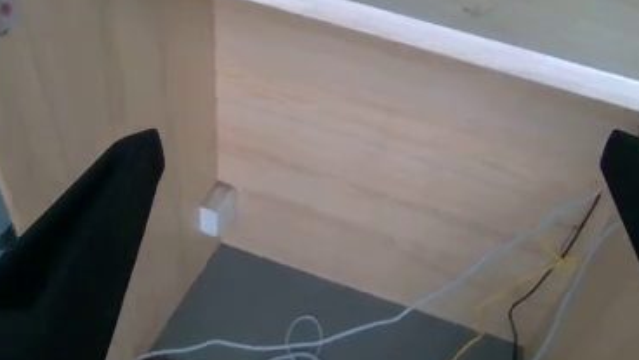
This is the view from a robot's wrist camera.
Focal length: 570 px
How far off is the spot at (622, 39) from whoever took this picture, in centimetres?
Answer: Somewhere near 32.7 centimetres.
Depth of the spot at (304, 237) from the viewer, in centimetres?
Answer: Looks like 127.6 centimetres.
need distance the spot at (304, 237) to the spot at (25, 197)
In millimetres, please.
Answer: Looks like 713 millimetres.
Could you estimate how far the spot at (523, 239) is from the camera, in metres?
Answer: It's 1.074 metres away.
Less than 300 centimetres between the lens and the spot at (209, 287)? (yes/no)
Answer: Yes
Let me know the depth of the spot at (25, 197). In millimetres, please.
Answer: 632 millimetres or so.
